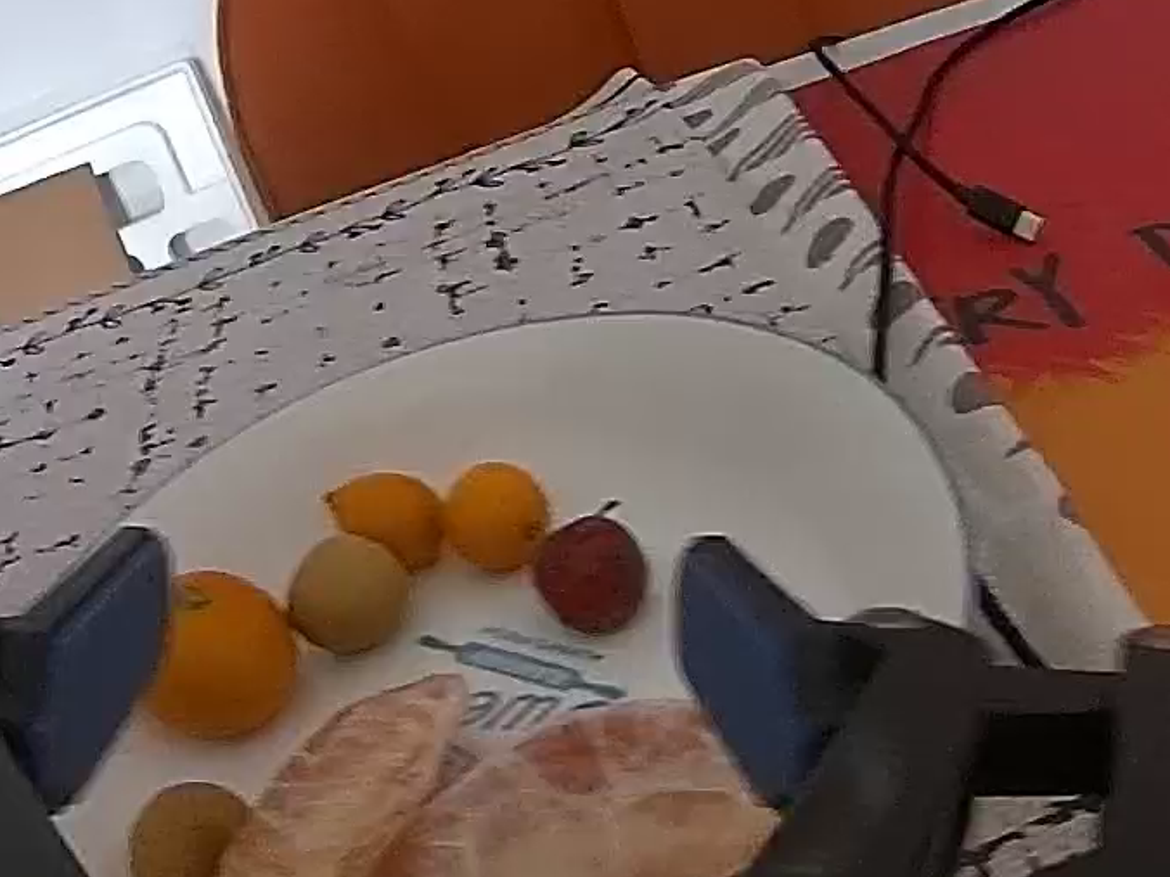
To push the small orange fruit at (229, 663) away from the small red fruit at (596, 569), should I put my hand on the right or left side of the small orange fruit at (229, 663), as seen from the camera?
right
Which direction word would guide someone correctly about where the small red fruit at (596, 569) is relative to the small orange fruit at (229, 663), left or right?
right
